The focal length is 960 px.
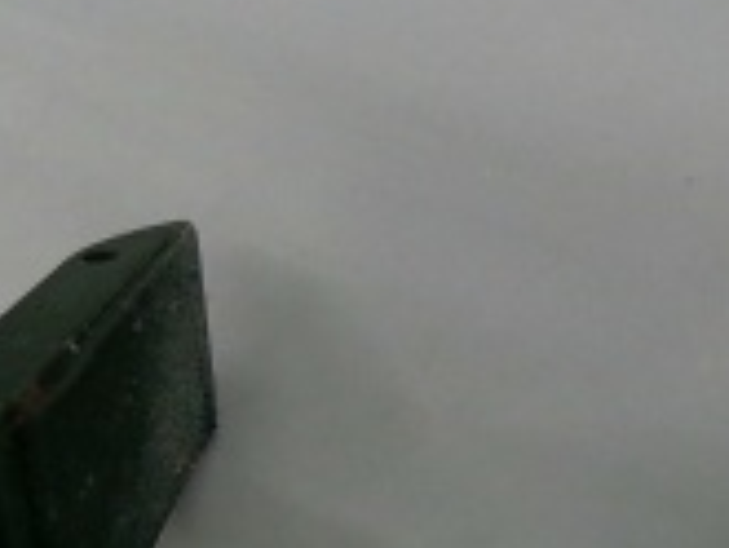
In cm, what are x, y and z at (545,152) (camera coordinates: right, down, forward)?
(2.3, -1.5, 11.8)

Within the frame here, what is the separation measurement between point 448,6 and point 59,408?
0.262ft

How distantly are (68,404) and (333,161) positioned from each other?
5.6 cm

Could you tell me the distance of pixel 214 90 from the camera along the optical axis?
12.6 centimetres

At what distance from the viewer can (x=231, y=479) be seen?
97mm

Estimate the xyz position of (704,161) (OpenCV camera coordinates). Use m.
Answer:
(0.043, -0.014, 0.115)

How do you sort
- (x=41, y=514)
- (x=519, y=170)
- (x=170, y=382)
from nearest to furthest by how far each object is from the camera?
(x=41, y=514), (x=170, y=382), (x=519, y=170)

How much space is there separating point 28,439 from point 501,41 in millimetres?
82

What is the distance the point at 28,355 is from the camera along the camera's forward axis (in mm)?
74

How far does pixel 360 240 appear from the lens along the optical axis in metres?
0.115

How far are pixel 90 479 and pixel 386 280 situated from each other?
0.045 meters

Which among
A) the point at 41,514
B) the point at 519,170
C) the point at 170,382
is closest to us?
the point at 41,514

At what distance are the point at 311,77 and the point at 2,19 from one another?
0.139 feet

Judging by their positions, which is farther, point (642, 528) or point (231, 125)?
point (231, 125)

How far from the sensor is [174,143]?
4.85 inches

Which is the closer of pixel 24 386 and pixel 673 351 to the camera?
pixel 24 386

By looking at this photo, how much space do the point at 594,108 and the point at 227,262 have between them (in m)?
0.050

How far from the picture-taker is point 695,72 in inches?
4.75

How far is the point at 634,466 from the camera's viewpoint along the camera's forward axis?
0.327 ft

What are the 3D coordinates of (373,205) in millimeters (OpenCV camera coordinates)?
(1, -8, 117)

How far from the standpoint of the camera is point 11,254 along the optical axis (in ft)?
0.386

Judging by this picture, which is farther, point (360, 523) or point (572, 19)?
point (572, 19)

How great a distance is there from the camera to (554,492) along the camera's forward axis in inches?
3.90
